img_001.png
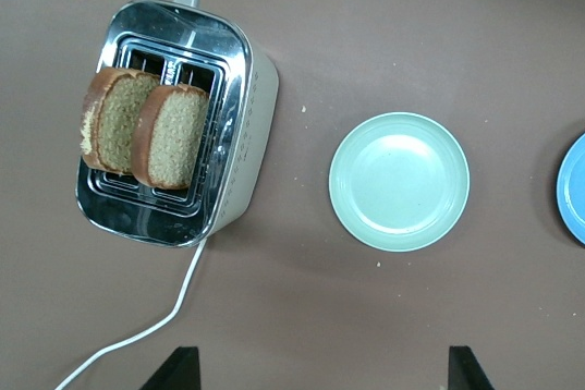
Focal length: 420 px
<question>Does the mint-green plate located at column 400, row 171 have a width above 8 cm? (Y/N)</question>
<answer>Y</answer>
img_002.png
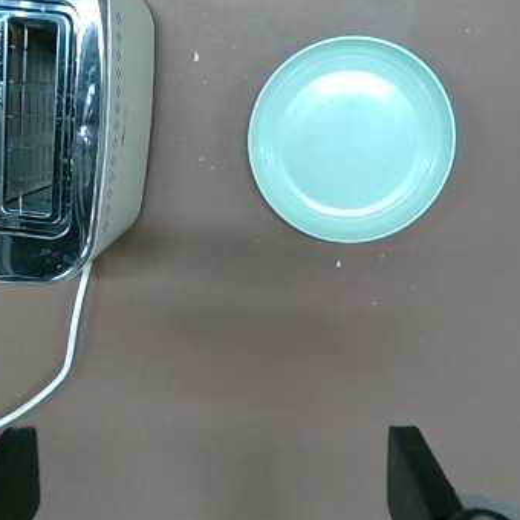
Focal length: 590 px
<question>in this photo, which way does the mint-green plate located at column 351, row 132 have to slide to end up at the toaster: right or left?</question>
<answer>left</answer>
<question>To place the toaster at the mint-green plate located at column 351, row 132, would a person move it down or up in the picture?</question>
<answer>down</answer>
